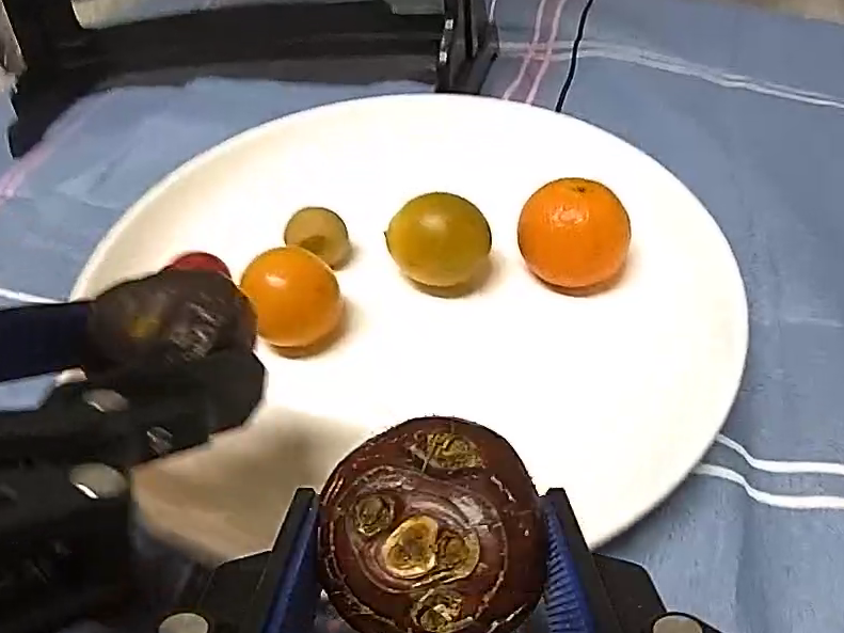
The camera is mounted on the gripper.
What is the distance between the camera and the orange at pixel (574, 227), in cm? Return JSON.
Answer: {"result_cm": 24.2}
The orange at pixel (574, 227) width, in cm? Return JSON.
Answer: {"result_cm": 4.4}
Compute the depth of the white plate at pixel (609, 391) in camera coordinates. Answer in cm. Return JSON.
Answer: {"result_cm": 22.6}
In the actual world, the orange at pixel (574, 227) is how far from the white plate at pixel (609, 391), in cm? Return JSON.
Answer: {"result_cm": 6.3}
